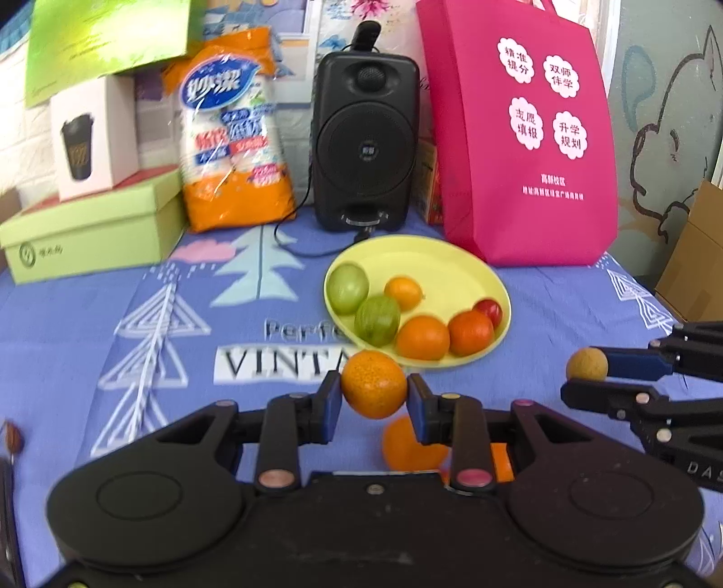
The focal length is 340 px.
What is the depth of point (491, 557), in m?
0.04
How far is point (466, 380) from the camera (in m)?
0.27
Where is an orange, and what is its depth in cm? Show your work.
Pixel: (373, 380)
Opposite edges: (348, 359), (397, 409)
Apparent size = √((397 - 348)² + (409 - 359)²) = 70 px
Real size ≈ 3.1 cm
Distance = focal length × real size / apparent size = 340 × 3.1 / 70 = 15.1 cm
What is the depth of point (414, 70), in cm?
33.0
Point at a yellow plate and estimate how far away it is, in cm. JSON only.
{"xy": [453, 278], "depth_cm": 37.3}
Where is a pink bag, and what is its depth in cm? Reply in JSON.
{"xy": [523, 133], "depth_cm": 36.2}
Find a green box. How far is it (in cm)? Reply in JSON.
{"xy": [134, 225], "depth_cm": 30.3}
